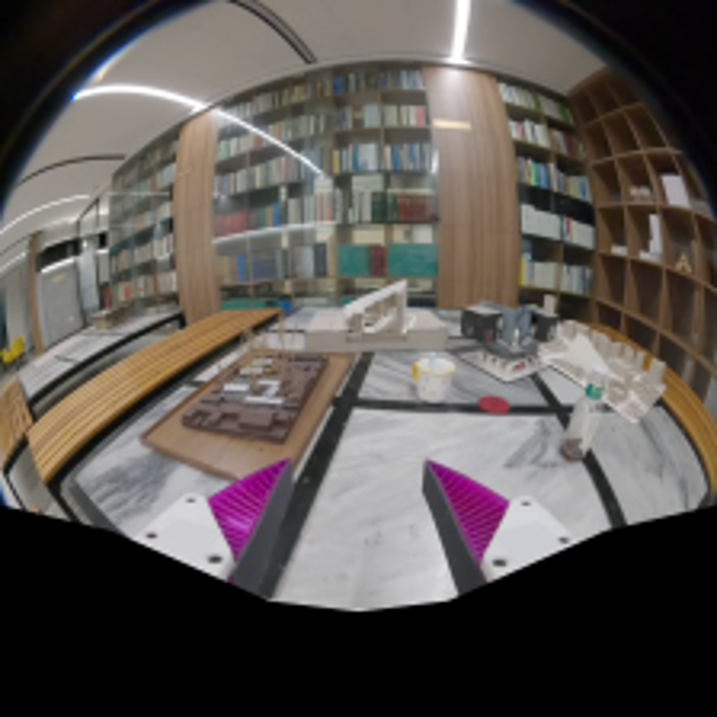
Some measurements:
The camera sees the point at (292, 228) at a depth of 239cm.
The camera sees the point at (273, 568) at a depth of 29cm.
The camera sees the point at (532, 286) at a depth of 214cm.
